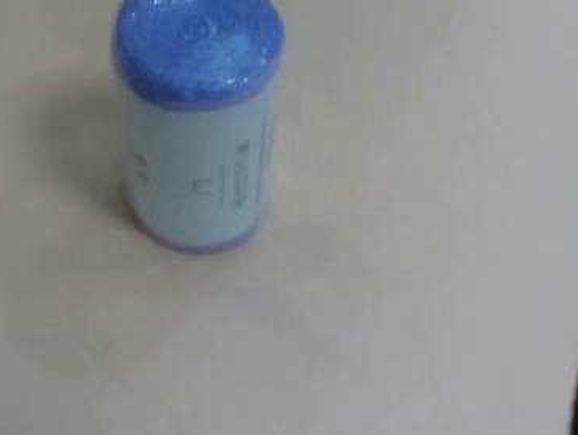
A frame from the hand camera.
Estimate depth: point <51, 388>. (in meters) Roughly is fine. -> Around 0.38 m.
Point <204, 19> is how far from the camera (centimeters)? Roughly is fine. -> Maybe 34 cm.
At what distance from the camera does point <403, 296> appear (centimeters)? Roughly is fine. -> It's about 42 cm away.
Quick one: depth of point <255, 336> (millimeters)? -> Around 400 mm.
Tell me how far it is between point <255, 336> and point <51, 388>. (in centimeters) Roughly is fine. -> Looks like 8 cm.
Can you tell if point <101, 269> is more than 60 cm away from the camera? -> No
